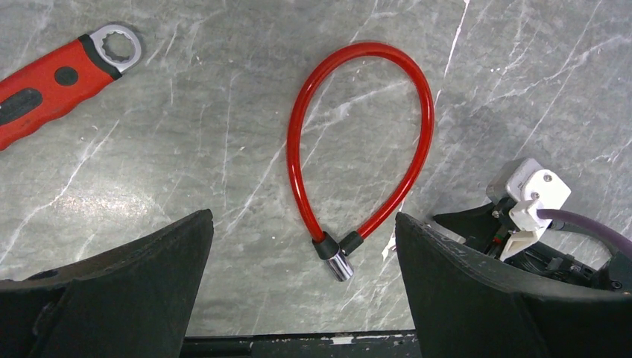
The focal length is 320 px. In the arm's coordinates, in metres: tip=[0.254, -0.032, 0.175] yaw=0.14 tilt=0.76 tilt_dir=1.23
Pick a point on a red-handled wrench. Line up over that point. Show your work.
Red-handled wrench: at (45, 89)
Spot straight below the gripper: (236, 161)
Gap right in the picture ≈ -0.131 m
Gap up in the picture ≈ 0.060 m
Picture right, in the arm's axes = (cos(yaw), sin(yaw)) = (cos(0.14), sin(0.14)) = (0.990, 0.140)
Picture up, in the arm's axes = (-sin(yaw), cos(yaw)) = (-0.140, 0.990)
Move = gap right * picture right + gap up * picture up = -0.131 * (0.990, 0.140) + 0.060 * (-0.140, 0.990) = (-0.138, 0.041) m
Goal = tip + move = (0.254, -0.032) + (-0.138, 0.041) = (0.116, 0.009) m
Distance to move = sqrt((-0.138)^2 + 0.041^2) = 0.144 m
Already lined up (within 0.02 m)? 0.144 >= 0.02, so no
